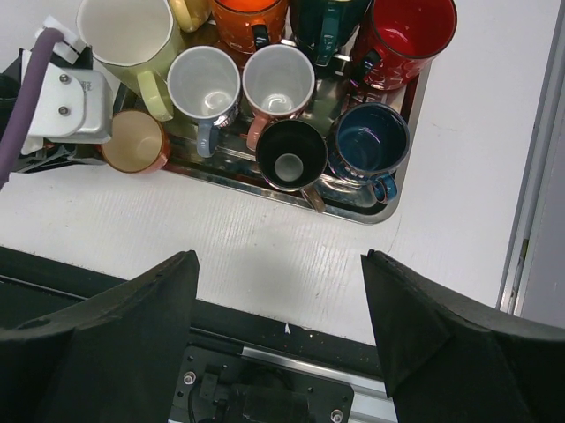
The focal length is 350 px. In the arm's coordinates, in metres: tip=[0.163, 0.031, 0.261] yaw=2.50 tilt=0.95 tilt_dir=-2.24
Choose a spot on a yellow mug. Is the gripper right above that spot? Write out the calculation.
Yellow mug: pixel (134, 37)
Going straight down, the gripper lands at: (275, 245)
Offset right in the picture ~ -0.127 m
Offset up in the picture ~ 0.187 m
Picture right, in the arm's axes = (cos(yaw), sin(yaw)) = (cos(2.50), sin(2.50)) = (-0.801, 0.598)
Picture up, in the arm's axes = (-sin(yaw), cos(yaw)) = (-0.598, -0.801)
Move = offset right * picture right + offset up * picture up = -0.127 * (-0.801, 0.598) + 0.187 * (-0.598, -0.801) = (-0.010, -0.226) m
New position = tip + move = (0.163, 0.031) + (-0.010, -0.226) = (0.153, -0.195) m
Length of the move = sqrt((-0.010)**2 + (-0.226)**2) = 0.226 m
Lined up (within 0.02 m)? 0.226 >= 0.02, so no
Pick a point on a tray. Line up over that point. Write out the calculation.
Tray: pixel (232, 167)
Going straight down, the gripper lands at: (275, 245)
Offset right in the picture ~ -0.049 m
Offset up in the picture ~ 0.089 m
Picture right, in the arm's axes = (cos(yaw), sin(yaw)) = (cos(2.50), sin(2.50)) = (-0.801, 0.598)
Picture up, in the arm's axes = (-sin(yaw), cos(yaw)) = (-0.598, -0.801)
Move = offset right * picture right + offset up * picture up = -0.049 * (-0.801, 0.598) + 0.089 * (-0.598, -0.801) = (-0.014, -0.101) m
New position = tip + move = (0.163, 0.031) + (-0.014, -0.101) = (0.149, -0.070) m
Length of the move = sqrt((-0.014)**2 + (-0.101)**2) = 0.102 m
Lined up to begin with (within 0.02 m)? 0.102 >= 0.02, so no
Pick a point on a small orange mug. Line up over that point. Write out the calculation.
Small orange mug: pixel (250, 25)
Going straight down, the gripper lands at: (275, 245)
Offset right in the picture ~ -0.026 m
Offset up in the picture ~ 0.220 m
Picture right, in the arm's axes = (cos(yaw), sin(yaw)) = (cos(2.50), sin(2.50)) = (-0.801, 0.598)
Picture up, in the arm's axes = (-sin(yaw), cos(yaw)) = (-0.598, -0.801)
Move = offset right * picture right + offset up * picture up = -0.026 * (-0.801, 0.598) + 0.220 * (-0.598, -0.801) = (-0.111, -0.192) m
New position = tip + move = (0.163, 0.031) + (-0.111, -0.192) = (0.052, -0.161) m
Length of the move = sqrt((-0.111)**2 + (-0.192)**2) = 0.222 m
Lined up to begin with (within 0.02 m)? 0.222 >= 0.02, so no
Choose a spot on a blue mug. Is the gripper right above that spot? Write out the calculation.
Blue mug: pixel (369, 137)
Going straight down, the gripper lands at: (275, 245)
Offset right in the picture ~ 0.110 m
Offset up in the picture ~ 0.126 m
Picture right, in the arm's axes = (cos(yaw), sin(yaw)) = (cos(2.50), sin(2.50)) = (-0.801, 0.598)
Picture up, in the arm's axes = (-sin(yaw), cos(yaw)) = (-0.598, -0.801)
Move = offset right * picture right + offset up * picture up = 0.110 * (-0.801, 0.598) + 0.126 * (-0.598, -0.801) = (-0.163, -0.035) m
New position = tip + move = (0.163, 0.031) + (-0.163, -0.035) = (0.000, -0.004) m
Length of the move = sqrt((-0.163)**2 + (-0.035)**2) = 0.167 m
Lined up (within 0.02 m)? 0.167 >= 0.02, so no
